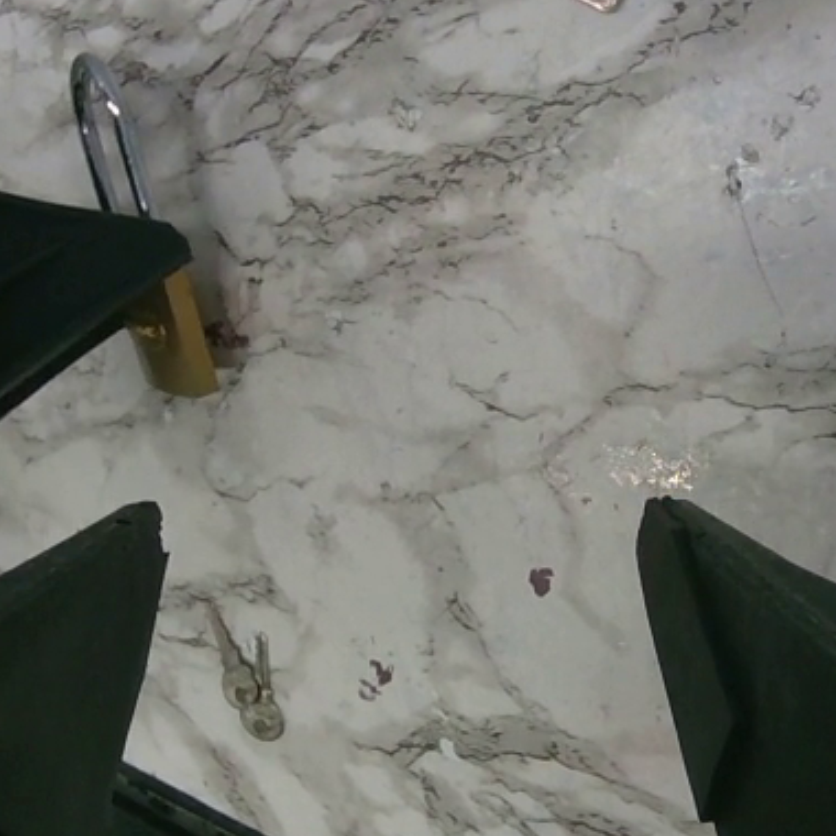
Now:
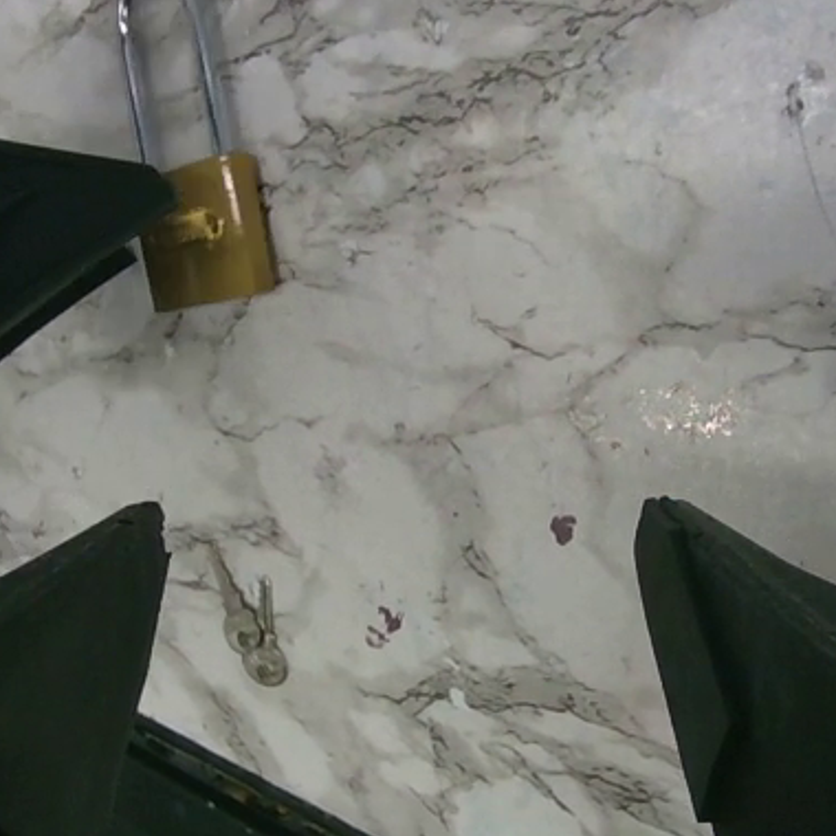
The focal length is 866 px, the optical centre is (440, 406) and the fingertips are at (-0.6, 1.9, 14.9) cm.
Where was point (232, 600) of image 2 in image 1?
[230, 656]
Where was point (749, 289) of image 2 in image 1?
[702, 352]
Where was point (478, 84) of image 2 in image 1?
[449, 167]
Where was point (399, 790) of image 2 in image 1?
out of view
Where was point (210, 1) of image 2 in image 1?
[202, 91]
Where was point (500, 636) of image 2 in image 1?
[486, 687]
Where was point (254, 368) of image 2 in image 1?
[248, 432]
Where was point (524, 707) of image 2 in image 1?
[511, 755]
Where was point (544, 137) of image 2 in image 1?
[510, 214]
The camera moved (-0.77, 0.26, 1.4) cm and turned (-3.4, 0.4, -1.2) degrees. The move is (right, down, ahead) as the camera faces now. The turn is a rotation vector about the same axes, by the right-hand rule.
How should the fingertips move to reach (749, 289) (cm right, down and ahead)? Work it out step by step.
In image 1: (702, 352)
Lens distortion: small
With the camera's turn undone = (702, 352) rotated by (3.4, -0.4, 1.2) degrees = (698, 306)
Disparity in x = 698 - 749 = -51 px
Pixels from centre = 698 - 440 = 258 px
Depth = (focal length * move right - pixels from centre * move ahead) / disparity = (866 * (-0.77) - 258 * 1.4) / (-51) = (-666.82 - 361.2) / (-51) = -1028.02 / (-51) = 20.2 cm
Right of the camera = (x - centre x) * depth / focal length = (749 - 440) * 20.2 / 866 = 7.2 cm
Down from the camera = (y - centre y) * depth / focal length = (289 - 406) * 20.2 / 866 = -2.7 cm
Offset = (right, down, depth) - fingertips = (7.2, -2.7, 20.2) - (-0.6, 1.9, 14.9) = (7.8, -4.6, 5.3) cm
Between the fingers? no
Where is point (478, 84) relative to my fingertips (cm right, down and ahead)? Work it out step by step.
In image 1: (449, 167)
Lens distortion: small
With the camera's turn undone = (449, 167) rotated by (3.4, -0.4, 1.2) degrees = (449, 111)
Disparity in x = 449 - 478 = -29 px
Pixels from centre = 449 - 440 = 9 px
Depth = (focal length * move right - pixels from centre * move ahead) / disparity = (866 * (-0.77) - 9 * 1.4) / (-29) = (-666.82 - 12.6) / (-29) = -679.42 / (-29) = 23.4 cm
Right of the camera = (x - centre x) * depth / focal length = (478 - 440) * 23.4 / 866 = 1.0 cm
Down from the camera = (y - centre y) * depth / focal length = (84 - 406) * 23.4 / 866 = -8.7 cm
Offset = (right, down, depth) - fingertips = (1.0, -8.7, 23.4) - (-0.6, 1.9, 14.9) = (1.6, -10.6, 8.5) cm
Between the fingers? no
